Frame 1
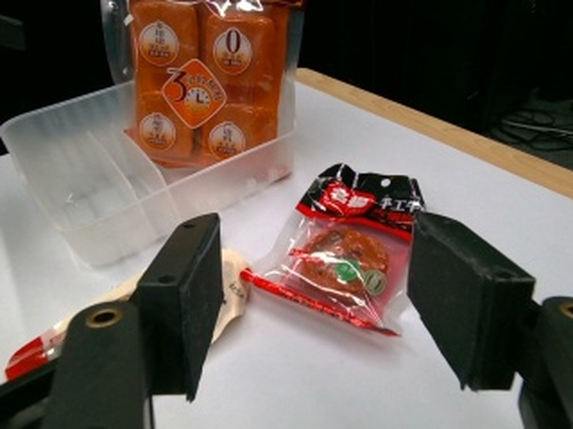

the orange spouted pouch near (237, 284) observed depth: 27.7 cm.
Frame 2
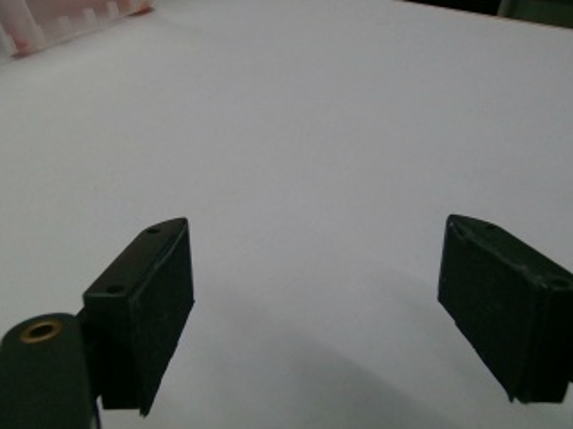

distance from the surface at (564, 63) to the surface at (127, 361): 35.2 cm.
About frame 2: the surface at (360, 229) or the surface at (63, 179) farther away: The surface at (63, 179).
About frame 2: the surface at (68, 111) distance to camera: 25.4 cm.
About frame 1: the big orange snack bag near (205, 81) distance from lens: 35.4 cm.
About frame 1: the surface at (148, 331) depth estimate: 7.0 cm.
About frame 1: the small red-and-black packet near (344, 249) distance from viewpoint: 27.9 cm.
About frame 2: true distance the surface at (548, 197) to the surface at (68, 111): 28.3 cm.
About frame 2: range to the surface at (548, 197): 18.4 cm.
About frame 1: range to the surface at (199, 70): 35.2 cm.
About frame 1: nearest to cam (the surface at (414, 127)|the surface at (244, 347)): The surface at (244, 347).
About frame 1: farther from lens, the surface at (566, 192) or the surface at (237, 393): The surface at (566, 192).
